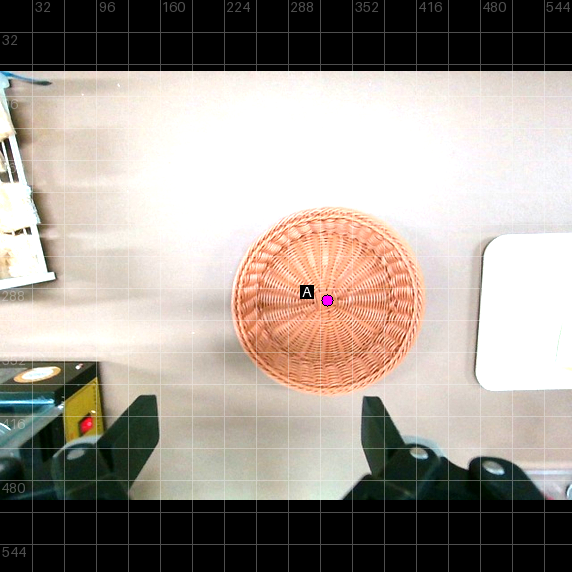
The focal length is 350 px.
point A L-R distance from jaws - 3.1 inches to the right
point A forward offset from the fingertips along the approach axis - 16.1 inches
